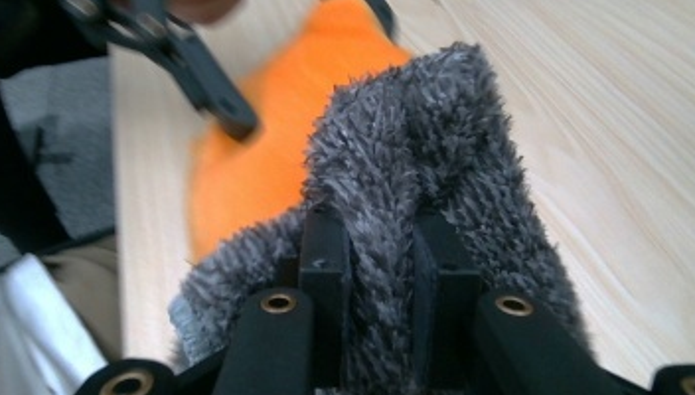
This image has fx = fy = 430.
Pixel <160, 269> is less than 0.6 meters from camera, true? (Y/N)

Y

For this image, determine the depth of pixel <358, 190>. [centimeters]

8.4 centimeters, roughly.

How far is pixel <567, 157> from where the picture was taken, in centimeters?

Roughly 25.0 centimeters from the viewpoint.

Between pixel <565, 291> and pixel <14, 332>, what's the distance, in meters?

Close to 0.314 meters.

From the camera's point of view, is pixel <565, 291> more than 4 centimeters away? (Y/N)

Y

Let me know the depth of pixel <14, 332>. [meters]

I'd say 0.259 meters.

